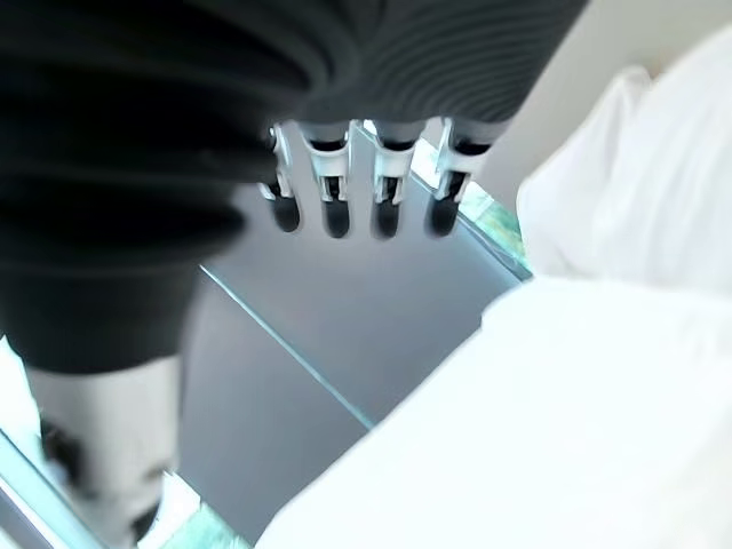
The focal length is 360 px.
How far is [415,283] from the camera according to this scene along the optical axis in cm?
105.6

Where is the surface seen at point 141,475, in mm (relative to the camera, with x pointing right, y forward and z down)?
(-53, 93, 47)

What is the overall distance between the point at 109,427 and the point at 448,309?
1.028 meters

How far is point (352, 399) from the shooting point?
1.040 meters

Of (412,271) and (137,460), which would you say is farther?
(412,271)

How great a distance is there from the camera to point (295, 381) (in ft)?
3.463

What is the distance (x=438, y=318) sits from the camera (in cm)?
104.8

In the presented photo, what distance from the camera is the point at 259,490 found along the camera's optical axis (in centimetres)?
104.6

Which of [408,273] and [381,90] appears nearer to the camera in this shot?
[381,90]

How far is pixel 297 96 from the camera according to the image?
6.3 centimetres

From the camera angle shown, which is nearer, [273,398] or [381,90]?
[381,90]

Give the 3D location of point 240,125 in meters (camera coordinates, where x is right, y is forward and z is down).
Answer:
(-0.018, 0.061, -0.028)

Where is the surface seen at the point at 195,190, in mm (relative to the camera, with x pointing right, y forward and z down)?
(-27, 63, -18)

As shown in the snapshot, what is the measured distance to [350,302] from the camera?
105.3 centimetres

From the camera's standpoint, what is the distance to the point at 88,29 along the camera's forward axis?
0.044 metres

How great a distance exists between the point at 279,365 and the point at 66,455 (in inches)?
39.36

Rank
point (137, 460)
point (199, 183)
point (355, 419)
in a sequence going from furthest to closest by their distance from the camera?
point (355, 419) > point (137, 460) > point (199, 183)

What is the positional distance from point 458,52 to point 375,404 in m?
1.038

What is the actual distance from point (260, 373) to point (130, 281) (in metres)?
1.047

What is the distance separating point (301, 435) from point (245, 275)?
496 millimetres

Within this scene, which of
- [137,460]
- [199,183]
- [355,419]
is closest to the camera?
[199,183]

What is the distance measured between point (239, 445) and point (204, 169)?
1.137 meters

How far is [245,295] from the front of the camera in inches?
41.88
